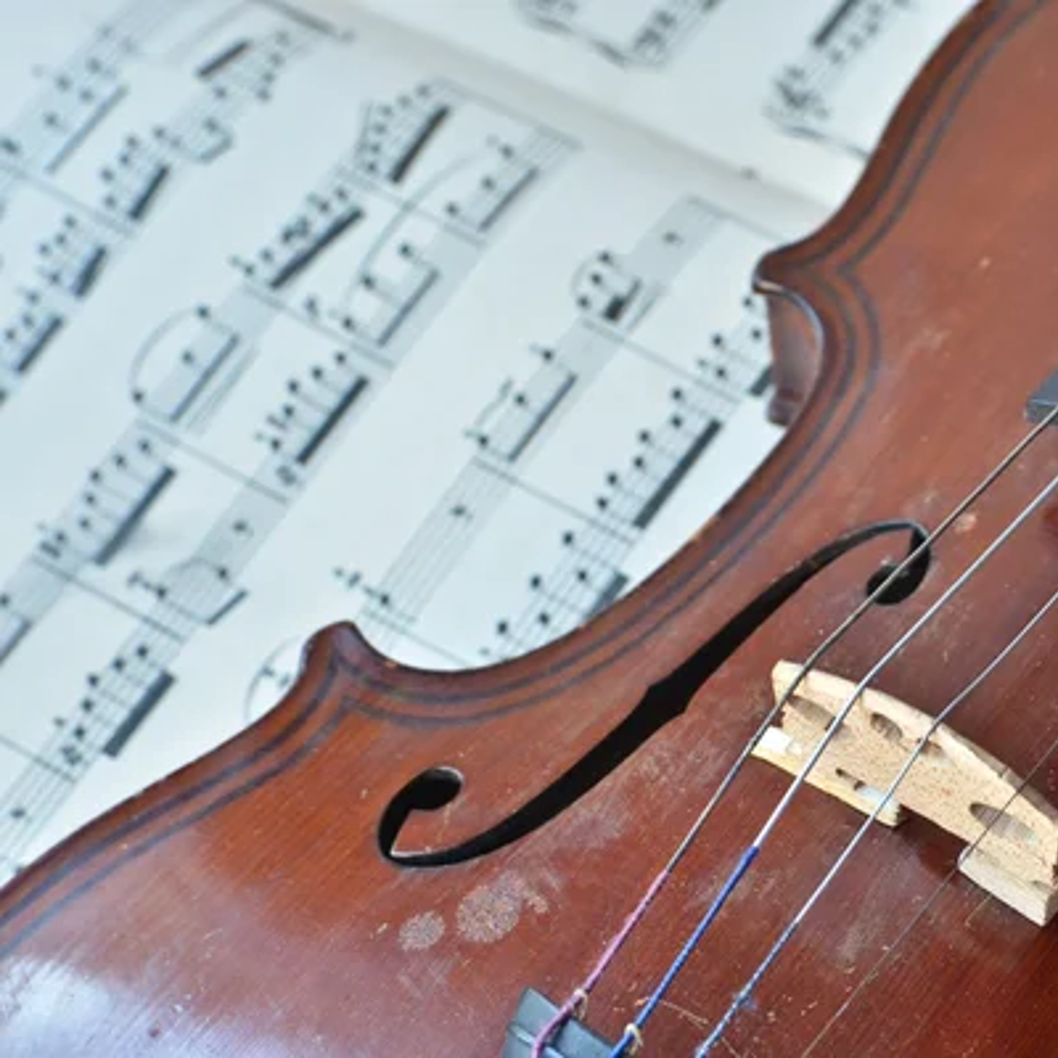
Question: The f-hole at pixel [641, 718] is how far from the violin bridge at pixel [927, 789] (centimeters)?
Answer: Approximately 3.9 centimeters.

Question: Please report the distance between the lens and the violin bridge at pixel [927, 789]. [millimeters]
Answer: About 330 millimeters.

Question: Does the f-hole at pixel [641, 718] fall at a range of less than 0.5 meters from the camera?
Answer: Yes

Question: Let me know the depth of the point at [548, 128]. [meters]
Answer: The point at [548, 128] sits about 0.473 meters away.

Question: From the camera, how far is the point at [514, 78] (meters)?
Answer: 0.480 meters or so.

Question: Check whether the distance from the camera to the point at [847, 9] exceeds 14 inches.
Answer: Yes

